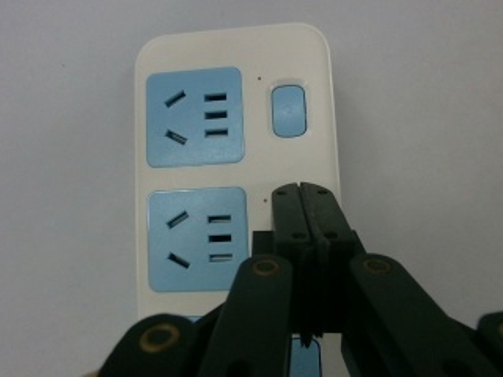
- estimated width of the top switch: 11 mm.
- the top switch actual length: 18 mm.
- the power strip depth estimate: 116 mm.
